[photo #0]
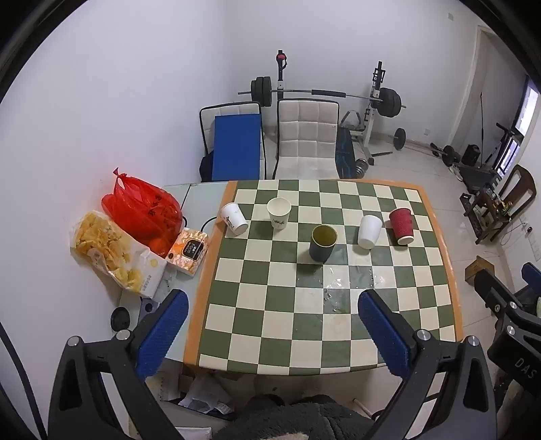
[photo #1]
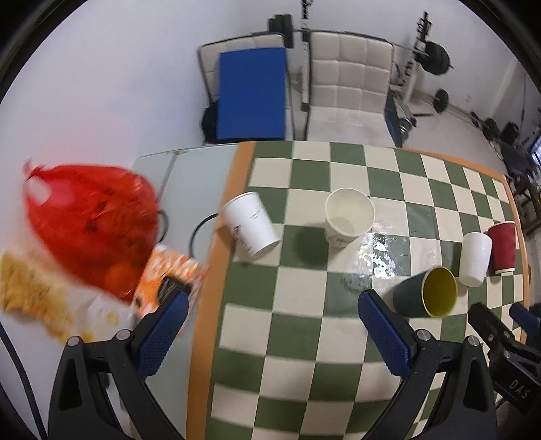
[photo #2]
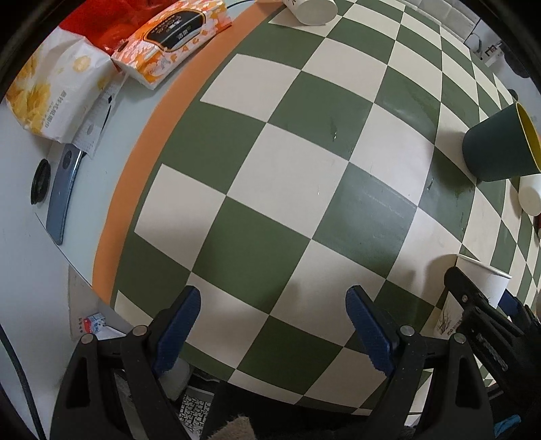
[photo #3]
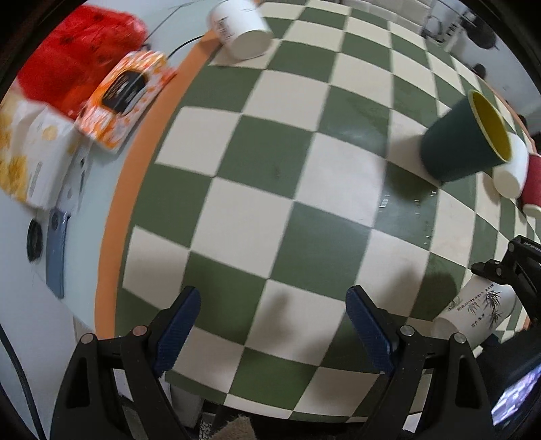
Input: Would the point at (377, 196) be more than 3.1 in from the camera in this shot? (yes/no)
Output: yes
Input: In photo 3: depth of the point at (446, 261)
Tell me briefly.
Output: Roughly 7.0 in.
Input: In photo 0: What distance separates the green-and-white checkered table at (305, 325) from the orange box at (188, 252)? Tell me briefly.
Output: About 15.9 in apart.
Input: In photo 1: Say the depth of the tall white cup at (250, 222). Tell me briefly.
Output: Approximately 12.2 in.
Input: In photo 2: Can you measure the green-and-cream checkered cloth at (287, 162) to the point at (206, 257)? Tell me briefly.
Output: It comes to 4.3 in.
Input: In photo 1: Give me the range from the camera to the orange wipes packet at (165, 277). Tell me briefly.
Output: Approximately 11.7 in.
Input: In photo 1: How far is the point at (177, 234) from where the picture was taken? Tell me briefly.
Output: 15.3 in from the camera.
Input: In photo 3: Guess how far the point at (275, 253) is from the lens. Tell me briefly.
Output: About 7.4 in from the camera.
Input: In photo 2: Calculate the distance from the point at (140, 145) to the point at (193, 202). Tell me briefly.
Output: Estimated: 3.9 in.
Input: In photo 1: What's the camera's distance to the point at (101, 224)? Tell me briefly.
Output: About 10.3 in.
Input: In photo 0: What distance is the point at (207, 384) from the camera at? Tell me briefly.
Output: About 32.9 in from the camera.
